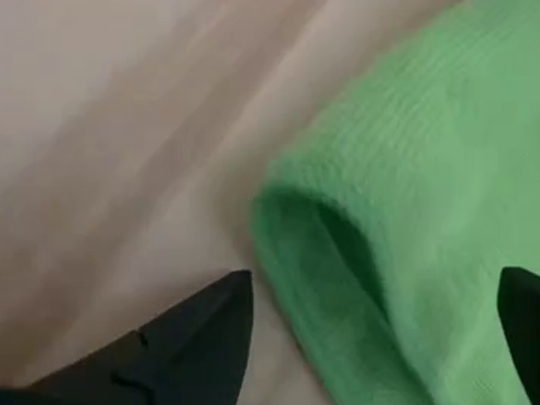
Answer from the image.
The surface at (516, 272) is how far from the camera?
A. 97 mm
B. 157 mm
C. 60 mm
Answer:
A. 97 mm
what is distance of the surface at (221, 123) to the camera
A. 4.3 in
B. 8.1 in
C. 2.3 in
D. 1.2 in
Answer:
A. 4.3 in
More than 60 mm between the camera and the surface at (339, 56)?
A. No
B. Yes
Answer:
B. Yes
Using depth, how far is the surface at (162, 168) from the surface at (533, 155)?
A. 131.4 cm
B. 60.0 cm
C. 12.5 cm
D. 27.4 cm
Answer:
C. 12.5 cm
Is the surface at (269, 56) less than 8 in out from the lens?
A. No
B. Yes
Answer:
B. Yes
